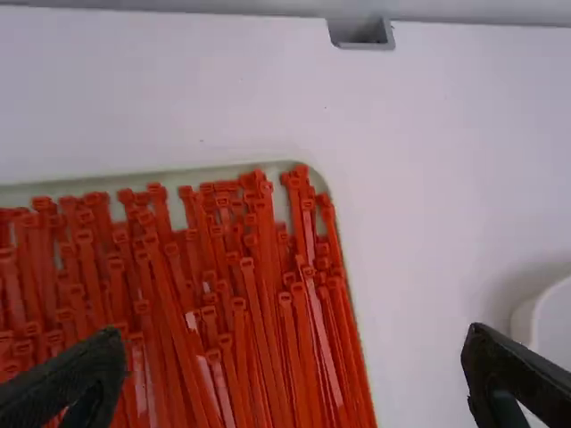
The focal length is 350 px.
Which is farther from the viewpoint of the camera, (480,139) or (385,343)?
(480,139)

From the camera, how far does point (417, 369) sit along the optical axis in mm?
275

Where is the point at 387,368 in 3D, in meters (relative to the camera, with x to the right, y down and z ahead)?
(0.073, 0.117, 0.268)

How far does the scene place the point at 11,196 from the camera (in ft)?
0.696

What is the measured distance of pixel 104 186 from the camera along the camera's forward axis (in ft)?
0.752

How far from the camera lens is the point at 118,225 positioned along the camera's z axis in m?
0.225

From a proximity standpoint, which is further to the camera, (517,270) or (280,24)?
(517,270)

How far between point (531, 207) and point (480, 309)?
12.3 centimetres

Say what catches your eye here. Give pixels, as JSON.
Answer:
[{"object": "tie heads", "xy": [224, 268]}]

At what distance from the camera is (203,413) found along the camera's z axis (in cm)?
21.3

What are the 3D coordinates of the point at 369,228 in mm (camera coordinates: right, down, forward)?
(63, 9, 287)

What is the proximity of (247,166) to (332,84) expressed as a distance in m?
0.115

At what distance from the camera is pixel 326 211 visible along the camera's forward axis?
0.259m

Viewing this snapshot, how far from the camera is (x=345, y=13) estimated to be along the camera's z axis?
1.073 feet

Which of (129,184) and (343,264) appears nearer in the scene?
(129,184)

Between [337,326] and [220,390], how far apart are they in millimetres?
89

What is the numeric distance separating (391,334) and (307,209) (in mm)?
120

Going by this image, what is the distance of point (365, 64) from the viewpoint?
31.9cm
